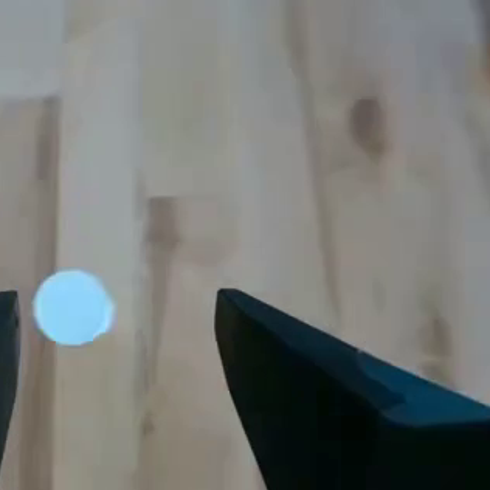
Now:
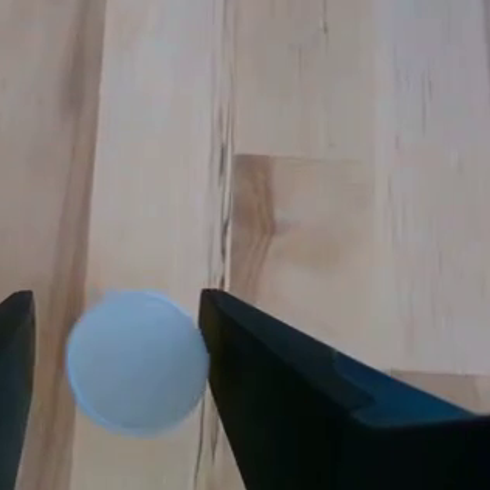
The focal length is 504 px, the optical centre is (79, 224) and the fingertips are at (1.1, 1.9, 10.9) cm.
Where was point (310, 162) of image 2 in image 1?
[196, 199]
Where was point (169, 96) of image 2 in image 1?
[104, 164]
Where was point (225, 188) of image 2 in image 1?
[143, 220]
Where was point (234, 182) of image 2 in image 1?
[149, 215]
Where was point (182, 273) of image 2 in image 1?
[119, 276]
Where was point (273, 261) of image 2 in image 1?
[177, 264]
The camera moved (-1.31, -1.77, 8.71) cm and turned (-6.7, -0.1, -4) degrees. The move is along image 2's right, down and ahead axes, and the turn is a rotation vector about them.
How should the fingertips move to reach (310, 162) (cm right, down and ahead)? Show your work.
Match in image 1: (196, 199)
Lens distortion: small
Without the rotation = (196, 199) rotated by (6.7, 0.1, 4) degrees = (202, 148)
Shift in x = 202 - 310 = -108 px
Pixels from centre = 202 - 79 = 123 px
Depth = (focal length * move right - pixels from centre * move ahead) / shift = (504 * (-1.31) - 123 * 8.71) / (-108) = (-660.24 - 1071.33) / (-108) = -1731.57 / (-108) = 16.0 cm
Right of the camera = (x - centre x) * depth / focal length = (310 - 79) * 16.0 / 504 = 7.3 cm
Down from the camera = (y - centre y) * depth / focal length = (162 - 224) * 16.0 / 504 = -2.0 cm
Offset = (right, down, depth) - fingertips = (7.3, -2.0, 16.0) - (1.1, 1.9, 10.9) = (6.2, -3.9, 5.1) cm
Would closing now pinch that exact spot? no
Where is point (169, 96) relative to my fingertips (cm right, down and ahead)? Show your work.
Match in image 1: (104, 164)
Lens distortion: small
Without the rotation = (104, 164) rotated by (6.7, 0.1, 4) degrees = (112, 105)
Shift in x = 112 - 169 = -57 px
Pixels from centre = 112 - 79 = 33 px
Depth = (focal length * move right - pixels from centre * move ahead) / shift = (504 * (-1.31) - 33 * 8.71) / (-57) = (-660.24 - 287.43) / (-57) = -947.67 / (-57) = 16.6 cm
Right of the camera = (x - centre x) * depth / focal length = (169 - 79) * 16.6 / 504 = 3.0 cm
Down from the camera = (y - centre y) * depth / focal length = (96 - 224) * 16.6 / 504 = -4.2 cm
Offset = (right, down, depth) - fingertips = (3.0, -4.2, 16.6) - (1.1, 1.9, 10.9) = (1.9, -6.1, 5.7) cm
Would closing now pinch that exact spot? no
